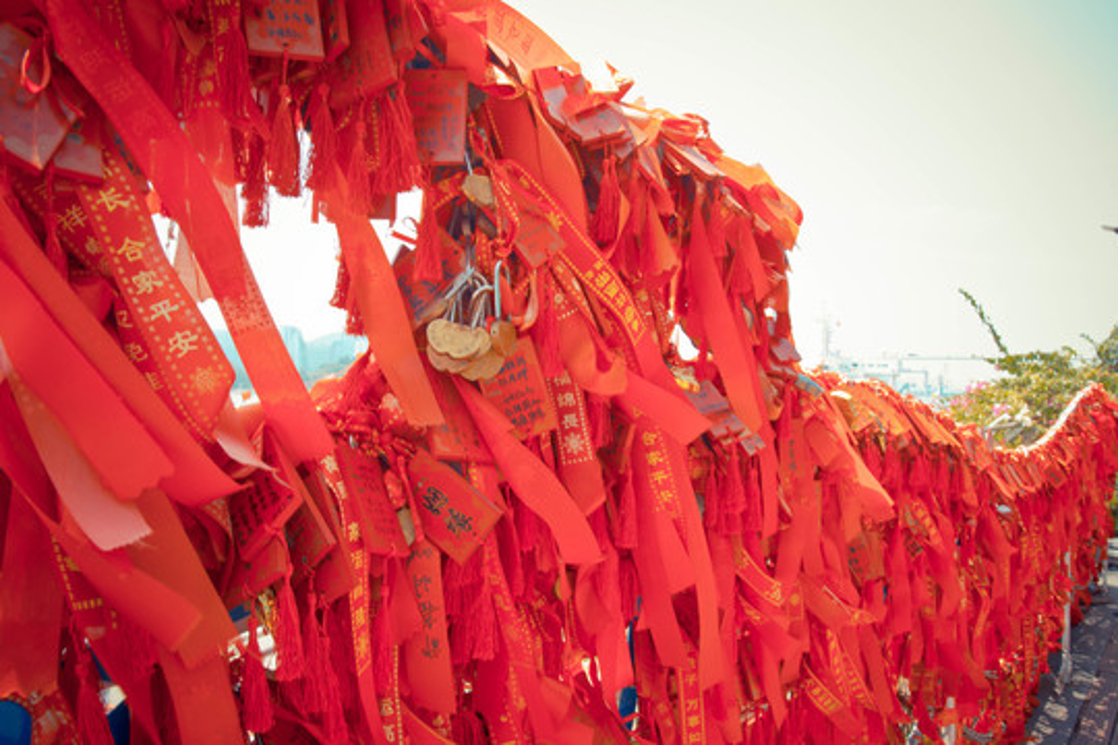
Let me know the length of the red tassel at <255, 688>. 110 mm, roughly.
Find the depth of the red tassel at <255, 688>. Maybe 842 mm.
